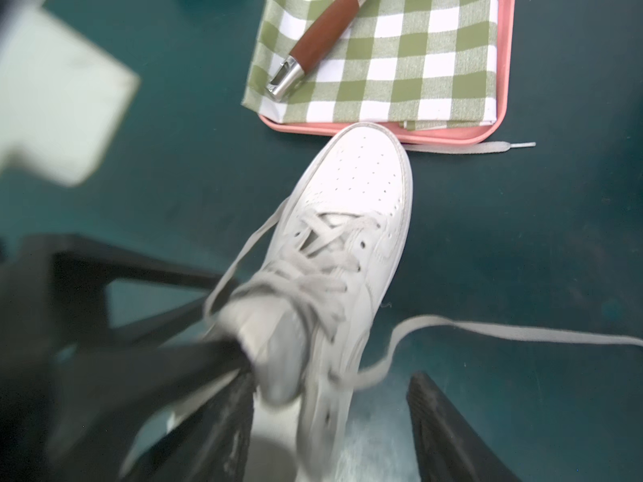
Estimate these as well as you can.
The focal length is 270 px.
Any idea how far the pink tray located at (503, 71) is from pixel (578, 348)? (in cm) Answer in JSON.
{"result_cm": 20.3}
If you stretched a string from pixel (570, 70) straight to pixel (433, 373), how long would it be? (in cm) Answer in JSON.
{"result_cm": 26.1}
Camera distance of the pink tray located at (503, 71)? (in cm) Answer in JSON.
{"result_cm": 22.0}
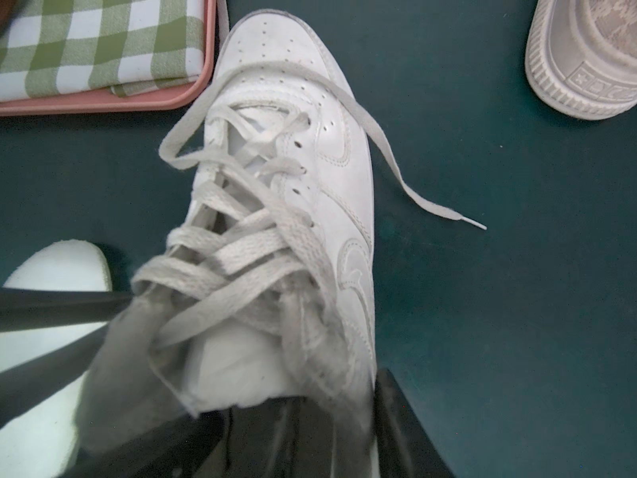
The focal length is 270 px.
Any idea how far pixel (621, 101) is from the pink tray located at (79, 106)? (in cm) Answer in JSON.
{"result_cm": 36.5}
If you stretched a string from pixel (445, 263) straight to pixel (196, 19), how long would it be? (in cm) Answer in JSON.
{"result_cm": 24.4}
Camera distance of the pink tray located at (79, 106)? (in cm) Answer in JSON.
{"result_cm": 19.6}
